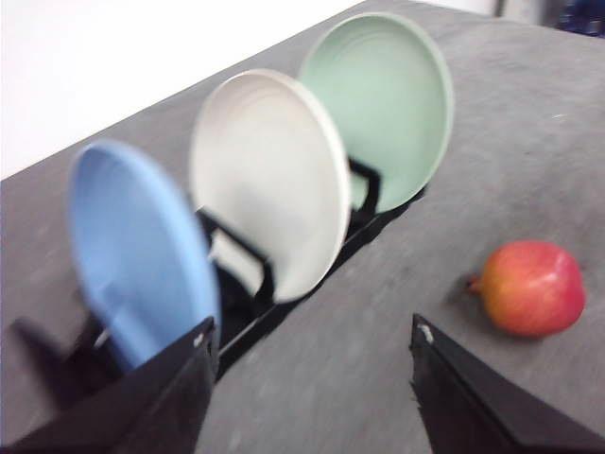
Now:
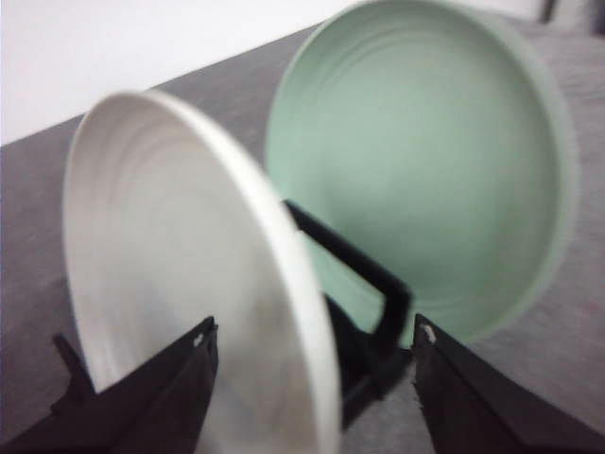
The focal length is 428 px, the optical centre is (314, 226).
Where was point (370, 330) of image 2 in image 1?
[360, 205]
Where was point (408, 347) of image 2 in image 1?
[383, 212]
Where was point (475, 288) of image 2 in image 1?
[416, 171]
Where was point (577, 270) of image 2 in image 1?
[487, 172]
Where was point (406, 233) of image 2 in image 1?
[378, 149]
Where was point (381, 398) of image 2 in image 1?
[370, 242]
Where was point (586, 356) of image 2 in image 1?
[487, 214]
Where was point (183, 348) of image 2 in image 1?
on the gripper
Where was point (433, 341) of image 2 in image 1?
on the gripper
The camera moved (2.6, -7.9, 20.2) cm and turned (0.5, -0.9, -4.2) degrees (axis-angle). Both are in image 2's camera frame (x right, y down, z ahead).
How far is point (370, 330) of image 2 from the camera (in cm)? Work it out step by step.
In image 1: (360, 205)
Lens distortion: small
With the camera's turn undone = (360, 205) rotated by (-0.5, 0.9, 4.2) degrees = (368, 212)
Parallax in y = 212 - 330 = -118 px
Pixels from centre = 212 - 226 = -14 px
Depth = (focal length * move down - pixels from centre * move ahead) / parallax = (428 * (-7.9) - (-14) * 20.2) / (-118) = (-3381.2 - (-282.8)) / (-118) = -3098.4 / (-118) = 26.3 cm
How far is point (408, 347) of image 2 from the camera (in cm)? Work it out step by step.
In image 1: (383, 212)
Lens distortion: small
With the camera's turn undone = (383, 212) rotated by (-0.5, 0.9, 4.2) degrees = (391, 221)
Parallax in y = 221 - 347 = -126 px
Pixels from centre = 221 - 226 = -5 px
Depth = (focal length * move down - pixels from centre * move ahead) / parallax = (428 * (-7.9) - (-5) * 20.2) / (-126) = (-3381.2 - (-101)) / (-126) = -3280.2 / (-126) = 26.0 cm
